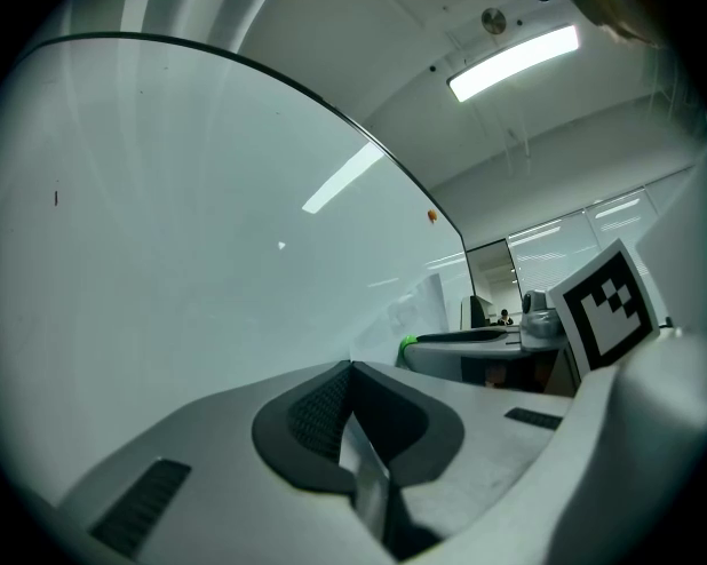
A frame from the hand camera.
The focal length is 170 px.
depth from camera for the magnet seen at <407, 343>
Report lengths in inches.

Approximately 6.7 inches.

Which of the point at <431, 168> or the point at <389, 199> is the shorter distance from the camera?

The point at <389, 199>.

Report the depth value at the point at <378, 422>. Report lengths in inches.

Approximately 3.1 inches.

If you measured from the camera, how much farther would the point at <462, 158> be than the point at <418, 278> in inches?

Approximately 62.4 inches.

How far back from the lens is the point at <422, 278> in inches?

Approximately 9.4 inches.

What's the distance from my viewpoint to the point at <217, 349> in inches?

Approximately 2.8 inches.

